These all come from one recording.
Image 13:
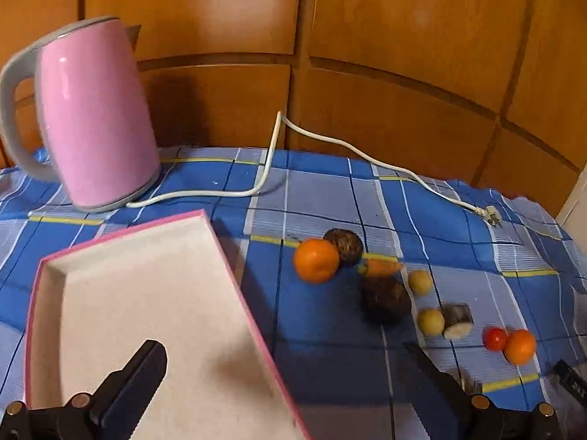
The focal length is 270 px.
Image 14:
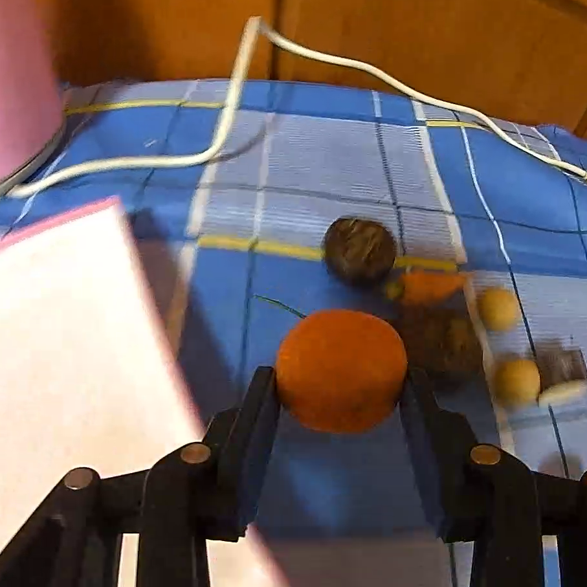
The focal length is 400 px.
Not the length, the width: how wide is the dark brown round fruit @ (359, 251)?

4.3 cm

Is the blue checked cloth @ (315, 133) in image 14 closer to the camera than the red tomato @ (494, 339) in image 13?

Nope

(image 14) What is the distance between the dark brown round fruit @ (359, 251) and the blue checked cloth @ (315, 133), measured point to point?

14.1 cm

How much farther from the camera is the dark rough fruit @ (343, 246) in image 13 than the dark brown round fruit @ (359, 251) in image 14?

4.3 cm

